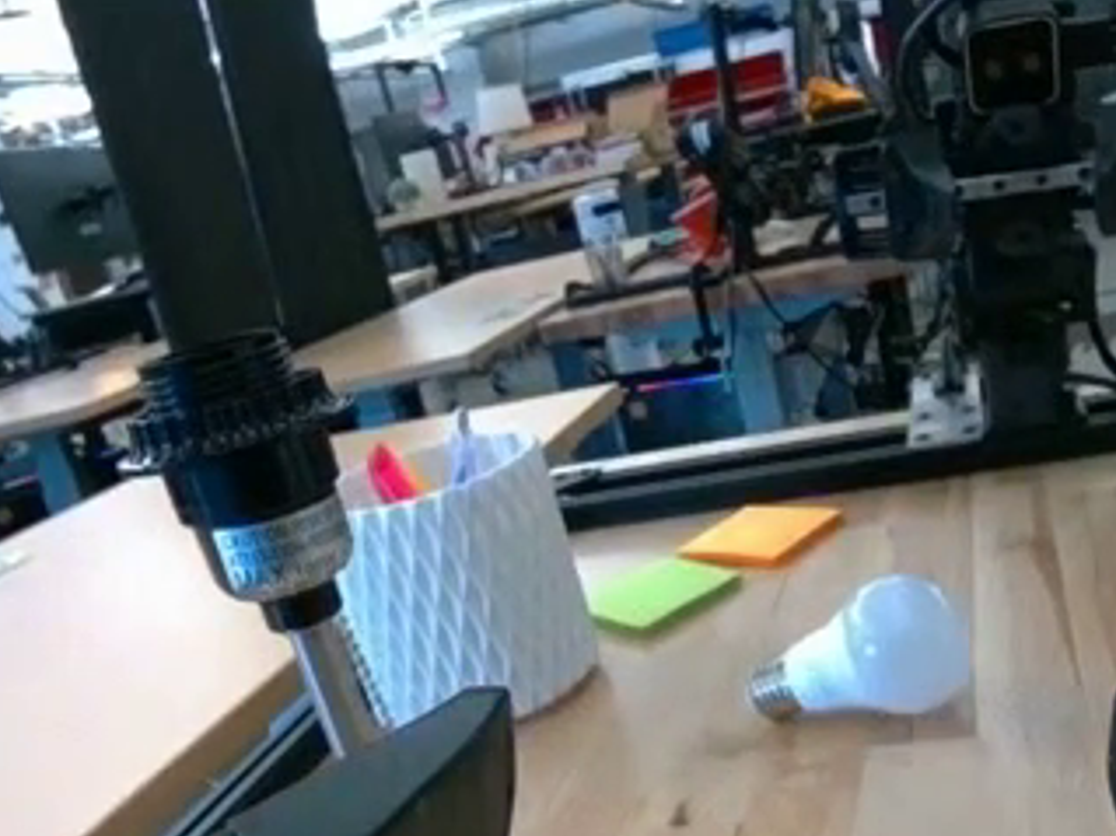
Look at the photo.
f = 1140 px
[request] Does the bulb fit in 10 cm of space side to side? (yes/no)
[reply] yes
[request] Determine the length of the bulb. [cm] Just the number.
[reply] 7
